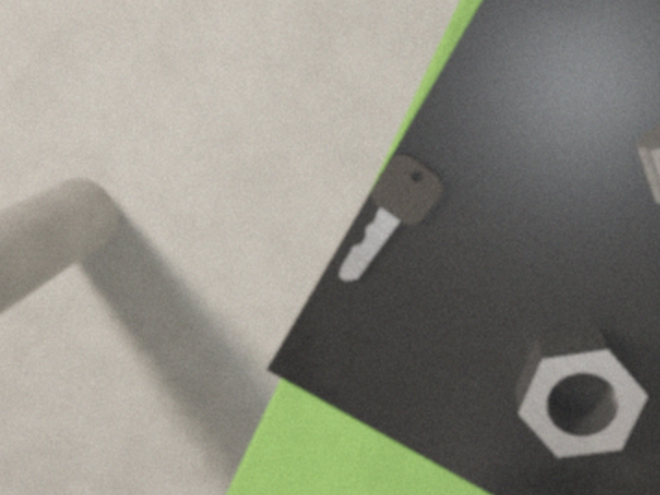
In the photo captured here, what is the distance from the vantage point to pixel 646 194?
0.28 m

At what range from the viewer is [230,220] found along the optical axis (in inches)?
39.80

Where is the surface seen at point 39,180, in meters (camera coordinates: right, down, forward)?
(-0.352, -0.082, 1.034)

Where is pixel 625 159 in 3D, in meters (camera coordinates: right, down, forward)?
(0.100, -0.030, 0.275)

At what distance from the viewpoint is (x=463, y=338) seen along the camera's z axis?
0.30 meters

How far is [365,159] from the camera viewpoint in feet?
3.16

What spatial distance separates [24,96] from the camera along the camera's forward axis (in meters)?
1.01

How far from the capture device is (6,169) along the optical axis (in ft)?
3.40

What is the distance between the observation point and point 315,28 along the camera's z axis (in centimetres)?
92.9

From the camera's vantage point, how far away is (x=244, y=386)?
3.525ft

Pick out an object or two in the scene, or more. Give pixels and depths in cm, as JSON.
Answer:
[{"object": "nut", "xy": [586, 422], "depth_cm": 29.4}, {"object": "key", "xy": [394, 205], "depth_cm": 28.9}]

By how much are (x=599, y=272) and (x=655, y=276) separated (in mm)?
19
